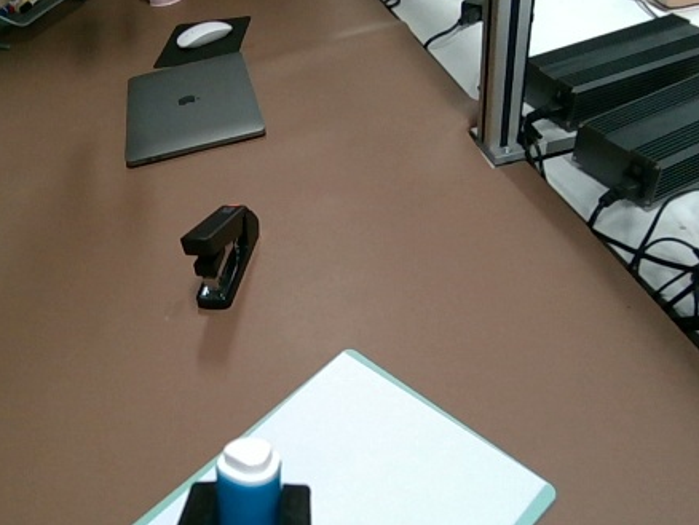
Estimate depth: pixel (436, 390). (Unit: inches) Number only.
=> 22
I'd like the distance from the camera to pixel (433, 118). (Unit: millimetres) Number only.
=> 902
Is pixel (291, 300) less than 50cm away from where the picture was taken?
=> no
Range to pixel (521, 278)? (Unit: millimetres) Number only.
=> 645
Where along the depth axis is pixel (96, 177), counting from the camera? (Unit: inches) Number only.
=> 35
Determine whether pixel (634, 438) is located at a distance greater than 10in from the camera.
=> yes
